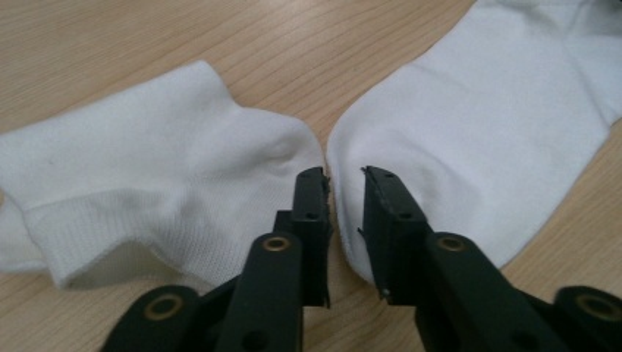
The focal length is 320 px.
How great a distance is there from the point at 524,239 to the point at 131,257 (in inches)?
5.08

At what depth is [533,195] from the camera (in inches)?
4.37

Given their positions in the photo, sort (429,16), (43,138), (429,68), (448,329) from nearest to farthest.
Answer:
(448,329) → (43,138) → (429,68) → (429,16)

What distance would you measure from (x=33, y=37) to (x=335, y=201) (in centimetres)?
18.9

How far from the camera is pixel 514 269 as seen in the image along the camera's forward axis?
10.5 centimetres

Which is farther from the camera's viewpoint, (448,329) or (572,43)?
(572,43)

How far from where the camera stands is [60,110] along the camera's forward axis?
0.148 metres

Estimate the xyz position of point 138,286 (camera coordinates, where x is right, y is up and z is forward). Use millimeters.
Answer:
(-58, -37, 107)

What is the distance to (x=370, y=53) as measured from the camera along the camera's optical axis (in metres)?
0.154

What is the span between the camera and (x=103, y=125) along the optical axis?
0.110 meters

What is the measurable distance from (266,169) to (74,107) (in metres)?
0.102

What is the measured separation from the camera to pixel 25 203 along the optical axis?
0.327 ft

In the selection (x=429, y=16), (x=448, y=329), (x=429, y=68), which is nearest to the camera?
(x=448, y=329)

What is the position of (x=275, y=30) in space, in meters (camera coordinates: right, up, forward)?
(-0.019, 0.076, 0.164)

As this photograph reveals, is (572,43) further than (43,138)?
Yes

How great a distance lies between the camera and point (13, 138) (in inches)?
4.10

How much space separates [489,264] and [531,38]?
135 millimetres

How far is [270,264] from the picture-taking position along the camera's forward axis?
2.50 inches

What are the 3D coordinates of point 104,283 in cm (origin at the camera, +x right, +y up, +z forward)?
(-5.9, -3.1, 9.0)

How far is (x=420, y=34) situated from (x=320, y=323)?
14.1 cm

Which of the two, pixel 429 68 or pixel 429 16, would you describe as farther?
pixel 429 16

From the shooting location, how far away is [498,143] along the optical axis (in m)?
0.115

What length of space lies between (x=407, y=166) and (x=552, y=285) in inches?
2.55
